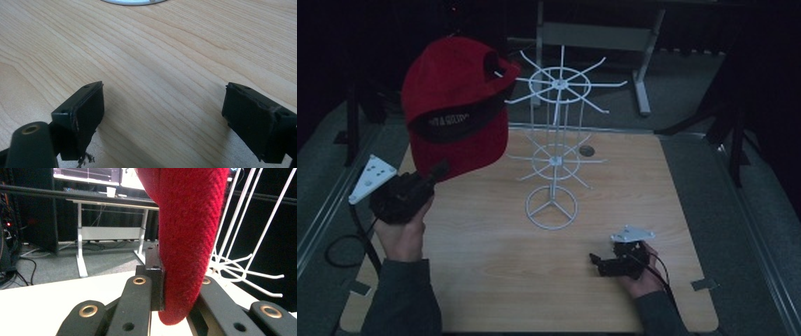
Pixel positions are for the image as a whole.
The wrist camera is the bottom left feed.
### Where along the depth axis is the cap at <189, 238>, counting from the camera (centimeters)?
The camera is 5.9 centimeters from the cap at <189, 238>.

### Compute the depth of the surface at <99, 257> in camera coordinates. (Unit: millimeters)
Somewhere near 1769 millimeters.

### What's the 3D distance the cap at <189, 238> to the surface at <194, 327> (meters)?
0.045 meters or so.

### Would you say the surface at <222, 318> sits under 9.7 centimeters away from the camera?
yep

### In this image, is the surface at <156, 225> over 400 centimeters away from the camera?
nope

